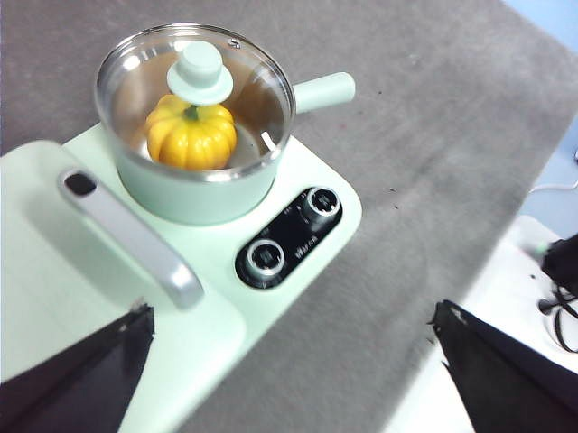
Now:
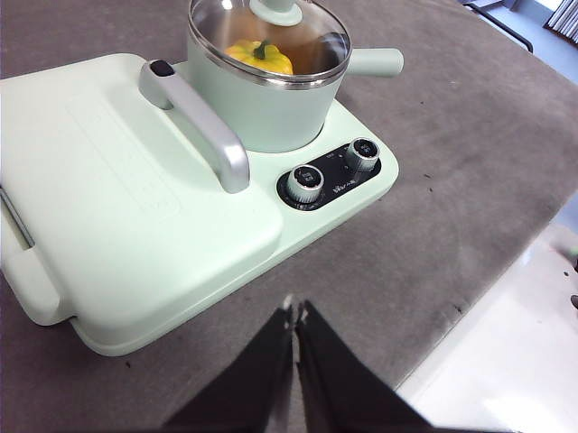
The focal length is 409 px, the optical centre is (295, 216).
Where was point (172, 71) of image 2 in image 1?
[93, 186]
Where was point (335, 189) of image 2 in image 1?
[297, 254]
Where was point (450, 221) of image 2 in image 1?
[417, 239]
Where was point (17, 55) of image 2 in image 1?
out of view
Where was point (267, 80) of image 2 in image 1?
[207, 181]
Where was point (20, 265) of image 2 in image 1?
out of view
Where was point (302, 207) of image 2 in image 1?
[265, 285]
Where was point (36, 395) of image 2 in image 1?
out of view
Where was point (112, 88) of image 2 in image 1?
[30, 198]
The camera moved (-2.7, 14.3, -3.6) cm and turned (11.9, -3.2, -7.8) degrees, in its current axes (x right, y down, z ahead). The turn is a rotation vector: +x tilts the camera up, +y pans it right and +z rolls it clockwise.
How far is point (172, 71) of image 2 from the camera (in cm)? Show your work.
In image 1: (93, 186)
Lens distortion: small
Corrected for the turn = (93, 186) rotated by (-11.9, 3.2, 7.8) degrees = (121, 246)
Parallax in y = 246 − 71 = 175 px
Pixels from centre = 246 − 216 = 30 px
Depth = (focal length × move down − pixels from centre × move ahead) ÷ parallax = (409 × 14.3 − 30 × (-3.6)) ÷ 175 = (5848.7 − (-108)) ÷ 175 = 5956.7 ÷ 175 = 34.0 cm
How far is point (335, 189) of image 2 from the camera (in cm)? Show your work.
In image 1: (297, 254)
Lens distortion: small
Corrected for the turn = (297, 254) rotated by (-11.9, 3.2, 7.8) degrees = (309, 344)
Parallax in y = 344 − 189 = 155 px
Pixels from centre = 344 − 216 = 128 px
Depth = (focal length × move down − pixels from centre × move ahead) ÷ parallax = (409 × 14.3 − 128 × (-3.6)) ÷ 155 = (5848.7 − (-460.8)) ÷ 155 = 6309.5 ÷ 155 = 40.7 cm
